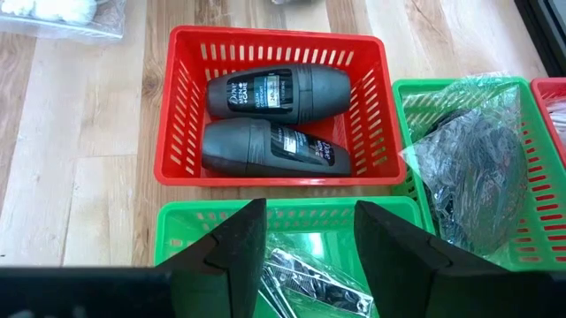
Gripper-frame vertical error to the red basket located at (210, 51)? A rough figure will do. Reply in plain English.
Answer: It's 6 cm up.
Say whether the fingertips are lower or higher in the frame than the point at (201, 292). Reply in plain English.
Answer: The fingertips are higher in the frame.
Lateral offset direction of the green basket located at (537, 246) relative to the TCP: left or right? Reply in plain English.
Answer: Right, no doubt.
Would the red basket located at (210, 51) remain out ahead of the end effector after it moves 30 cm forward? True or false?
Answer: False.
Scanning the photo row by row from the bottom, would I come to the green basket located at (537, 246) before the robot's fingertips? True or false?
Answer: True.
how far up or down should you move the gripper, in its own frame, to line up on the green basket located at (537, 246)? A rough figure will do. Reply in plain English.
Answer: Looks like 8 cm down.
